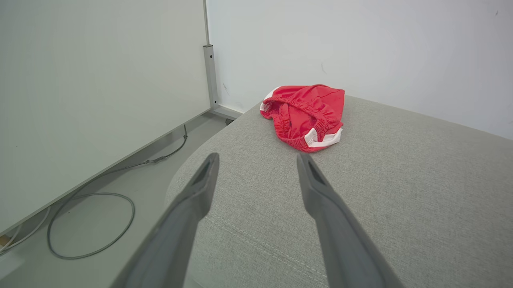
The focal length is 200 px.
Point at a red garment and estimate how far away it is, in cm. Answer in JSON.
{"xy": [303, 108], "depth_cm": 35.3}
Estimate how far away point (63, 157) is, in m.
0.516
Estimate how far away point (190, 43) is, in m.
0.745
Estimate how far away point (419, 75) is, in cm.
54.0
